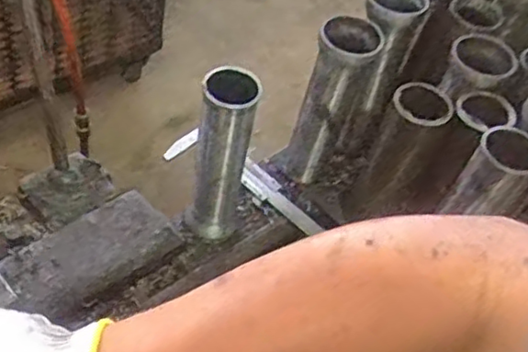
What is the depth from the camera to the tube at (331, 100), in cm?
69.7
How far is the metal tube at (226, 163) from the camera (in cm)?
64.1
